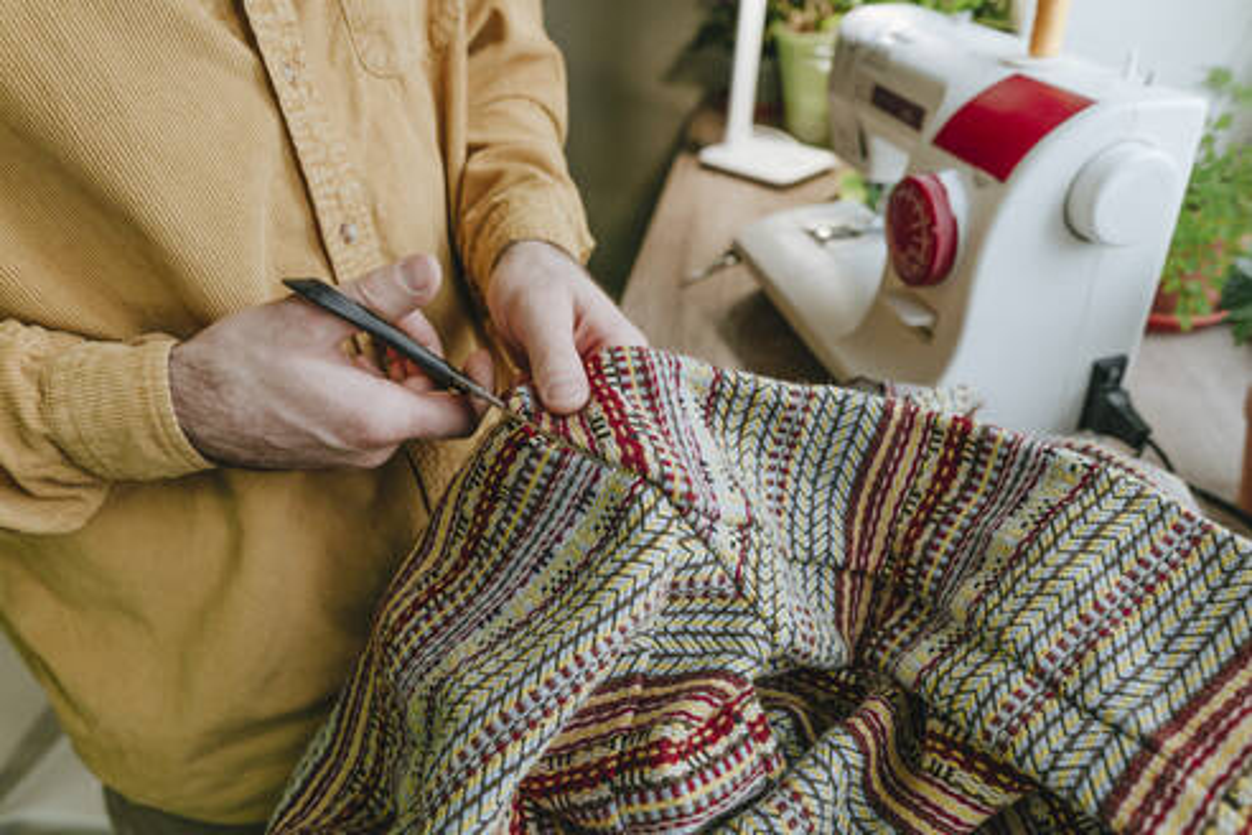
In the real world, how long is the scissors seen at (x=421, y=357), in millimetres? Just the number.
167

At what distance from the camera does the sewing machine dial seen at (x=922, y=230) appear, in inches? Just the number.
25.5

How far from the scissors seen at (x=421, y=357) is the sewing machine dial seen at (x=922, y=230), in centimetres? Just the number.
33.6

